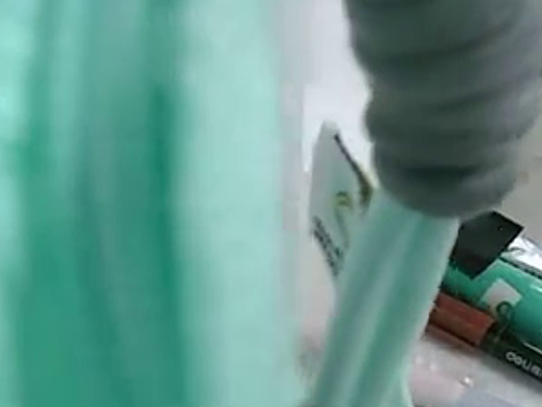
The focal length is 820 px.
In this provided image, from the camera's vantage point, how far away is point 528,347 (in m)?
0.30

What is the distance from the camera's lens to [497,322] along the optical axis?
0.30m

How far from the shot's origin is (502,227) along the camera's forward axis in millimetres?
282

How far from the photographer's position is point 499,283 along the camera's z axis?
0.30 meters

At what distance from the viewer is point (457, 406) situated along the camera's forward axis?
0.881 feet

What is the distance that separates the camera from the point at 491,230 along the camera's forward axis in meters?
0.28
